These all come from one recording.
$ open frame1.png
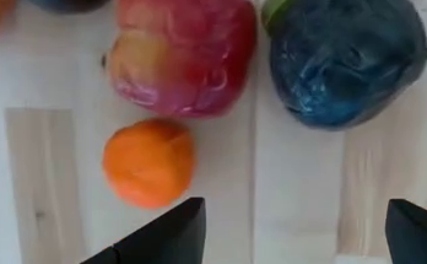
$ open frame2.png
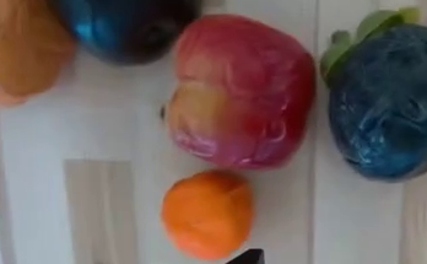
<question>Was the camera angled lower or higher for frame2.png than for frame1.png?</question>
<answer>Higher.</answer>
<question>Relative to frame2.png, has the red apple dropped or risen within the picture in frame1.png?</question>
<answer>Risen.</answer>
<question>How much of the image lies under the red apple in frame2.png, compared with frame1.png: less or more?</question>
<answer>Less.</answer>
